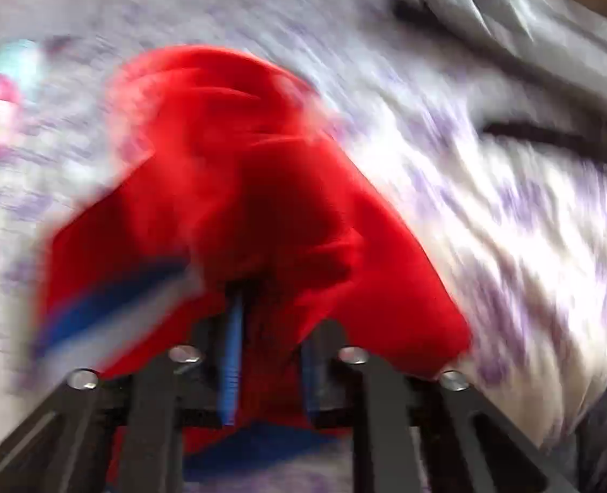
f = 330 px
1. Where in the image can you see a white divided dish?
no white divided dish in view
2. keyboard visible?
no
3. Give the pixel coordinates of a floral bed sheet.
[510, 235]
